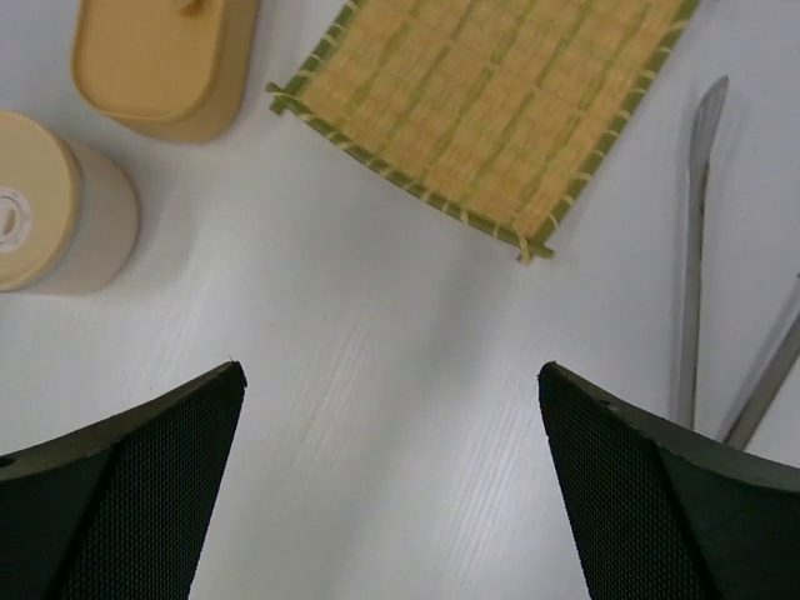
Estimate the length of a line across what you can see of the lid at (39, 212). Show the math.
True size: about 9.5 cm
Edge pixels: (39, 276), (40, 125)
Apparent size = sqrt((40 - 39)^2 + (276 - 125)^2) = 151 px
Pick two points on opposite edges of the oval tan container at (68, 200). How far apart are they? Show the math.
True size: about 10.4 cm
Edge pixels: (69, 141), (69, 294)
Apparent size = 294 - 141 = 153 px
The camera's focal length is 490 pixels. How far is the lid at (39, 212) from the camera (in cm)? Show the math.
Distance from the camera = focal length * true size / apparent size = 490 * 9.5 / 151 = 30.8 cm
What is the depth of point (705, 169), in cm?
32.2
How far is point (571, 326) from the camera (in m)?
0.328
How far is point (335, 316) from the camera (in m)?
0.347
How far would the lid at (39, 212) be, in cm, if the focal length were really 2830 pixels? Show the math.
Distance from the camera = focal length * true size / apparent size = 2830 * 9.5 / 151 = 178.0 cm
